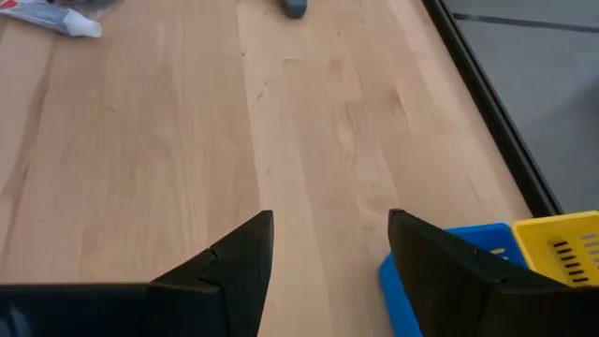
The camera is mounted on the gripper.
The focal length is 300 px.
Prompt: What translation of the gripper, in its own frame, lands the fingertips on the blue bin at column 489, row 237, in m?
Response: Shift 0.147 m right, 0.085 m down and 0.120 m forward.

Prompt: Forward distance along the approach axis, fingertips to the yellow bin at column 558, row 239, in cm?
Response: 16.5 cm forward.

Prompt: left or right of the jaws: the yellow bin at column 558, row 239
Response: The answer is right.

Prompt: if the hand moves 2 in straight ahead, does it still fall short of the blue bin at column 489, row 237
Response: yep

